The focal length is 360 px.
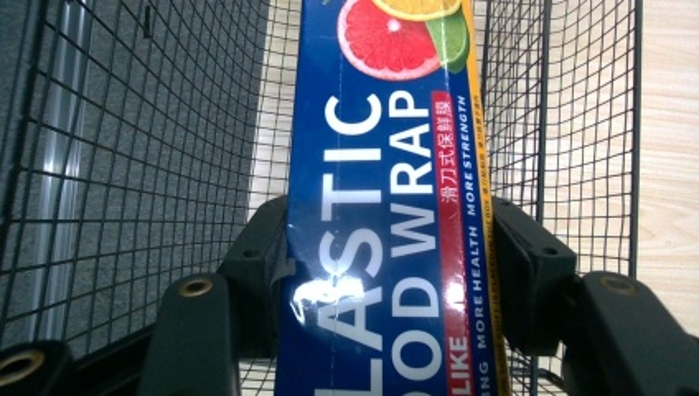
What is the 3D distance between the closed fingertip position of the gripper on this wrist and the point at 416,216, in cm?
3.2

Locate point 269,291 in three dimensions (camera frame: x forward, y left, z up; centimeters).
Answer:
(7.0, 1.6, -1.8)

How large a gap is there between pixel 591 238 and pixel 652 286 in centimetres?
6.9

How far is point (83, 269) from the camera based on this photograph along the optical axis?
2.619 feet

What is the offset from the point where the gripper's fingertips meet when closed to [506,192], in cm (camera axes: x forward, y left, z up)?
(21.4, -13.5, 1.3)

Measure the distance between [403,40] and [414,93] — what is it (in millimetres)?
16

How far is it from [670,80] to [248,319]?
1.449ft

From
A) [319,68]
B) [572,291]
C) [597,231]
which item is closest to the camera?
[572,291]

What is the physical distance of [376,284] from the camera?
7.8cm

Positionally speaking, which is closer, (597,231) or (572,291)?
(572,291)

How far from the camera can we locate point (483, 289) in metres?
0.08

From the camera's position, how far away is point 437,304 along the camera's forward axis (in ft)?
0.25

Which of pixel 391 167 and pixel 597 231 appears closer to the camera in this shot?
pixel 391 167

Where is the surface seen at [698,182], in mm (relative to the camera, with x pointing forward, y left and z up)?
(330, -323, 15)

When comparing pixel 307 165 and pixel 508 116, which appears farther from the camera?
pixel 508 116

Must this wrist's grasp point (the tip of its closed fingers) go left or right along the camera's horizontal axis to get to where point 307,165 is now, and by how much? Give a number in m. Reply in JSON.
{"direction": "left", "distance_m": 0.020}

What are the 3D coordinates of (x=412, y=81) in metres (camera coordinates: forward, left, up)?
(0.091, -0.016, 0.030)

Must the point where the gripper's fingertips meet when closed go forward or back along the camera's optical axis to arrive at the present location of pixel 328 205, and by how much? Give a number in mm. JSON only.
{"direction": "back", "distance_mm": 30}

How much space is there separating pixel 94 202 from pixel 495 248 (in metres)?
1.01

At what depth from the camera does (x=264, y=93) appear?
0.33 meters

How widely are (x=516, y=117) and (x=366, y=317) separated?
1.032 feet

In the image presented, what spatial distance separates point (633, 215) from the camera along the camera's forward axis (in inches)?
7.99

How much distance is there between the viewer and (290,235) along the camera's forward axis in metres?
0.08

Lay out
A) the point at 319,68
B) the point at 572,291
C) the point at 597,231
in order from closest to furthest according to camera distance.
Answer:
the point at 572,291 → the point at 319,68 → the point at 597,231

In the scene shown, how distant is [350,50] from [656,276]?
37.6cm

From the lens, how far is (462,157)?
0.09 metres

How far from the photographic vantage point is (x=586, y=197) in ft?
1.08
